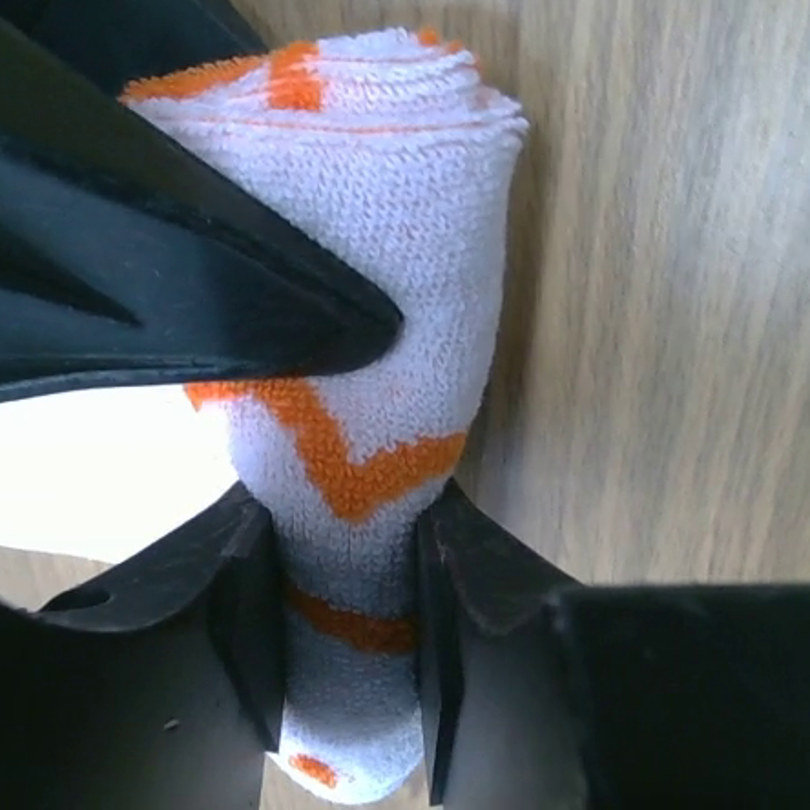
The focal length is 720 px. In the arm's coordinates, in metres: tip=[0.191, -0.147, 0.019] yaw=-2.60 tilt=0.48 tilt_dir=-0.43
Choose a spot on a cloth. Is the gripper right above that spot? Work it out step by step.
Cloth: at (374, 135)
Where the gripper would land: (365, 441)
Error right in the picture ≈ 0.013 m
Error up in the picture ≈ 0.069 m
Picture right, in the arm's axes = (cos(yaw), sin(yaw)) = (cos(-2.60), sin(-2.60)) = (-0.857, -0.516)
Picture up, in the arm's axes = (-sin(yaw), cos(yaw)) = (0.516, -0.857)
Move = error right × picture right + error up × picture up = 0.013 × (-0.857, -0.516) + 0.069 × (0.516, -0.857) = (0.024, -0.066) m
Goal = tip + move = (0.191, -0.147) + (0.024, -0.066) = (0.215, -0.213) m
Distance to move = √(0.024² + (-0.066)²) = 0.070 m
Lined up (within 0.02 m)? 0.070 ≥ 0.02, so no
